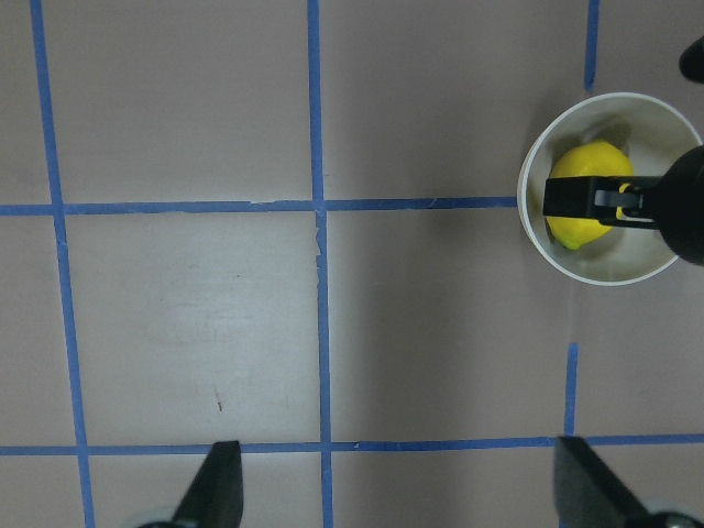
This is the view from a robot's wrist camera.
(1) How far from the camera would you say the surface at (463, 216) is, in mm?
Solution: 470
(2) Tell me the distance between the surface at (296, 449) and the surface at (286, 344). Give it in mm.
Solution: 108
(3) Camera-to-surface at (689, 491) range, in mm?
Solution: 519
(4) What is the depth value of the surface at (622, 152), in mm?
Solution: 425
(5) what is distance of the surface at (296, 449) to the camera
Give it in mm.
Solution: 507
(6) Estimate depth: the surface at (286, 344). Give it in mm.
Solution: 489
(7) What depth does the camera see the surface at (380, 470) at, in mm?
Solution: 511
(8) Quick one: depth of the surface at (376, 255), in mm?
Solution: 475
